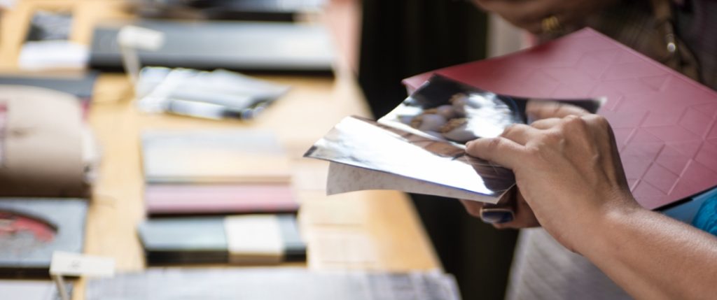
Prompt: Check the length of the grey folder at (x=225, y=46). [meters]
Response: 0.35

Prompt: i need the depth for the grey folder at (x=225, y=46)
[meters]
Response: 1.94

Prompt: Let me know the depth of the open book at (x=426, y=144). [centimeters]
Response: 113

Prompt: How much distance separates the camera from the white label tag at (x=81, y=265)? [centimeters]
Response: 127

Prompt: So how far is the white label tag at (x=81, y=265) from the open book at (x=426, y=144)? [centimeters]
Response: 36

